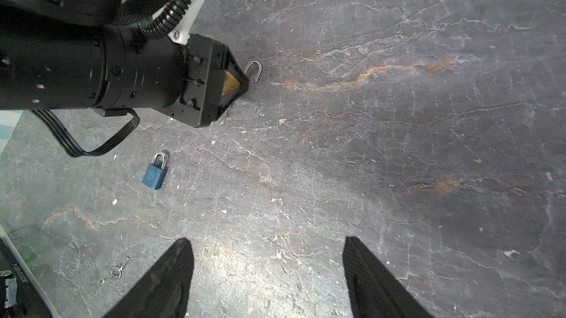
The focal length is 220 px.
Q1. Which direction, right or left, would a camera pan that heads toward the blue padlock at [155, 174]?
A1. left

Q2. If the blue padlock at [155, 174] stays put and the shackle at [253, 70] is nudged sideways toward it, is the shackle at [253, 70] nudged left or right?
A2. left

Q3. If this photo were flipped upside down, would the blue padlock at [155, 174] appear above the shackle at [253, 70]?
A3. yes

